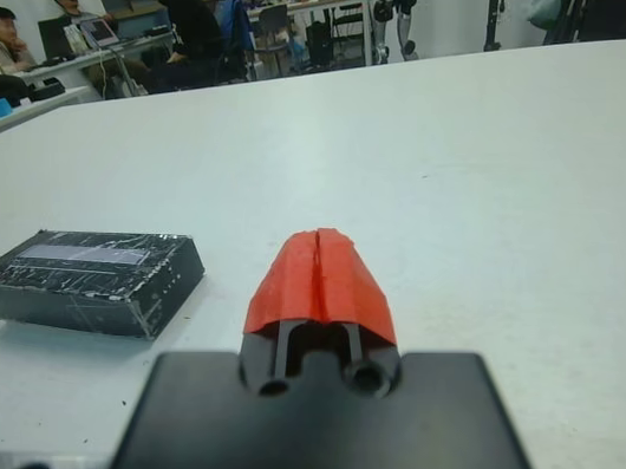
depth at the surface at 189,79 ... 2455 mm
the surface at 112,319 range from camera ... 170 mm
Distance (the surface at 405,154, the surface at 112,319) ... 249 mm
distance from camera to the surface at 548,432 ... 104 mm
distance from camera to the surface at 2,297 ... 188 mm
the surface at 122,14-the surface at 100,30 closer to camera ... The surface at 100,30
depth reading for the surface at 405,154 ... 306 mm
